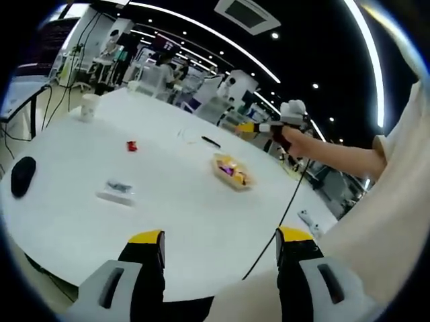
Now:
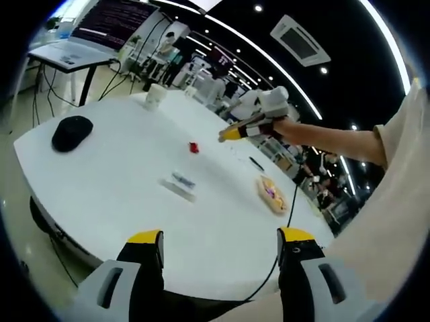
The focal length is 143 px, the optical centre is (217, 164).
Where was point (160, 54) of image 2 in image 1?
[107, 54]
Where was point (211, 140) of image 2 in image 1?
[154, 132]
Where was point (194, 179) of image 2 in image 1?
[132, 180]
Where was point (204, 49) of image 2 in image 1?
[150, 39]
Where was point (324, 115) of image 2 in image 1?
[281, 78]
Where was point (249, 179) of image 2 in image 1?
[202, 161]
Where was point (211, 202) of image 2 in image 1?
[154, 200]
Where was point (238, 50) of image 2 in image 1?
[184, 32]
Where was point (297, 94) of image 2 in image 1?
[251, 63]
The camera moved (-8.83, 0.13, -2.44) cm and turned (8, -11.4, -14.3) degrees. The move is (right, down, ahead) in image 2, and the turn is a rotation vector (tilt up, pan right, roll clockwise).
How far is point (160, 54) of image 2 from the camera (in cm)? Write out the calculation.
In image 1: (107, 54)
Lens distortion: too large to triangulate
Depth ≈ 296.4 cm
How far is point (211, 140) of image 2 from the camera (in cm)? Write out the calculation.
In image 1: (154, 132)
Lens distortion: too large to triangulate
Depth ≈ 61.4 cm
